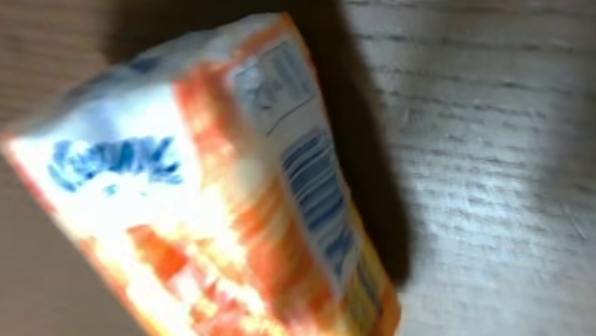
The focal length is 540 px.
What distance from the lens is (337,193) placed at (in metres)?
0.100

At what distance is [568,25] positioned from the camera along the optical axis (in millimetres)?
82

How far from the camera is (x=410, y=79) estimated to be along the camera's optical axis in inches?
3.85

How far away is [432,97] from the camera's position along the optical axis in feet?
0.321

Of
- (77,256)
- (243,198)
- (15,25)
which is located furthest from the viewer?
(77,256)

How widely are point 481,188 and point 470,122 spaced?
15 mm

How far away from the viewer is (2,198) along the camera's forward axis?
17.4cm

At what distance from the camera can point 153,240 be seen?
103mm

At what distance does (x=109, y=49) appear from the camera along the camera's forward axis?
0.405 feet

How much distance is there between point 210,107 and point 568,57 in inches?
2.24

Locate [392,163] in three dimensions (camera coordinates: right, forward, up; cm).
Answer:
(1.9, 10.9, 0.1)

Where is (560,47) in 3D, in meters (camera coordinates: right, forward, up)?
(0.042, 0.084, 0.019)

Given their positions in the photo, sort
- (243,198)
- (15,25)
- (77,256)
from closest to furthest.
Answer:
(243,198) → (15,25) → (77,256)

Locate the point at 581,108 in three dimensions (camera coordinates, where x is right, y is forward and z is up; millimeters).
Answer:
(48, 87, 10)

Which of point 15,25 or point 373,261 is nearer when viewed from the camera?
point 373,261

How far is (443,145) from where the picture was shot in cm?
10.2

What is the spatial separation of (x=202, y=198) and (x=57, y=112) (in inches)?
1.24

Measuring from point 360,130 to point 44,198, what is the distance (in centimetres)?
6.1

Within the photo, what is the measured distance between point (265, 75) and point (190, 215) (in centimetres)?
2.6

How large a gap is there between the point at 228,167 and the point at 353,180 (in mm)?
37

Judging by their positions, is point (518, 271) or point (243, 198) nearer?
point (243, 198)

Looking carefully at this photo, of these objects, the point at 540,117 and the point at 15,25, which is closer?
the point at 540,117

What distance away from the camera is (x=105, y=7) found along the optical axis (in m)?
0.118
